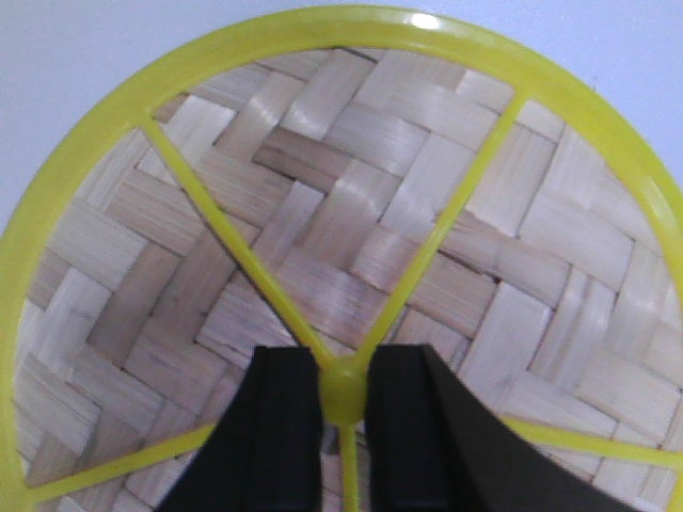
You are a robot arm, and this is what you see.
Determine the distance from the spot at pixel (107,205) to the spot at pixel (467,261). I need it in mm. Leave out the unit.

103

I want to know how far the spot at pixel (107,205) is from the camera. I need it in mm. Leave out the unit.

150

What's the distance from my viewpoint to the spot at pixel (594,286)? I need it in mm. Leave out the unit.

146

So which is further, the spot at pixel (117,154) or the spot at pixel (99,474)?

spot at pixel (117,154)

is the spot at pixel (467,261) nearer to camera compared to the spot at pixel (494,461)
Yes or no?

no

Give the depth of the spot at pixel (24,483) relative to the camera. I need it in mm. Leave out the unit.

138

